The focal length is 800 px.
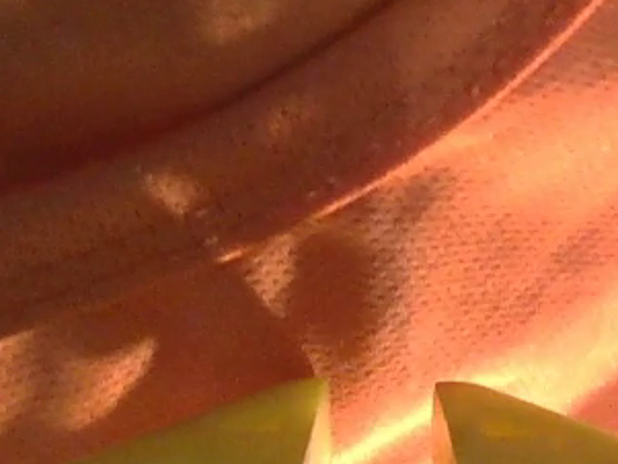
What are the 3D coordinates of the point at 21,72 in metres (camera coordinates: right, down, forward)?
(-0.031, -0.017, 0.087)

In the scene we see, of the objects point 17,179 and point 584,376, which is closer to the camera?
point 17,179

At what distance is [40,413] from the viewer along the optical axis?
105 millimetres

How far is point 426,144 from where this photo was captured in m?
0.10

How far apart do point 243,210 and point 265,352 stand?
25 mm

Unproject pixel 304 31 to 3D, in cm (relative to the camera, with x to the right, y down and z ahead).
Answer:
(0.0, -2.3, 9.2)

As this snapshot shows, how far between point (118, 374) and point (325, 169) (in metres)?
0.04

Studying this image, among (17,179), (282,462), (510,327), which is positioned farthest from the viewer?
(510,327)

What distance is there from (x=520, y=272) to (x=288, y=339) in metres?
0.03

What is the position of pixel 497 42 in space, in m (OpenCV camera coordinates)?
(0.022, -0.022, 0.091)

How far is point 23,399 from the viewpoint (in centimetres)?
10.4

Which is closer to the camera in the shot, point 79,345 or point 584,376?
point 79,345

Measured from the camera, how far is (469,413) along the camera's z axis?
0.08 meters

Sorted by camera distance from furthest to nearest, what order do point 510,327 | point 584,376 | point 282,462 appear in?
point 584,376, point 510,327, point 282,462

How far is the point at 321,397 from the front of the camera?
0.286 feet

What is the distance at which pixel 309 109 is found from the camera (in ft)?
0.30

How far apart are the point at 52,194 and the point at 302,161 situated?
28 mm

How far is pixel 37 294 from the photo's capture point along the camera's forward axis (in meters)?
0.09

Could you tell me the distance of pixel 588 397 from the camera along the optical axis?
14.4 cm

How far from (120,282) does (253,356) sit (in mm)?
24

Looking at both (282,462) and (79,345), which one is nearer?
(282,462)

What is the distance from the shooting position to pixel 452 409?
0.269ft
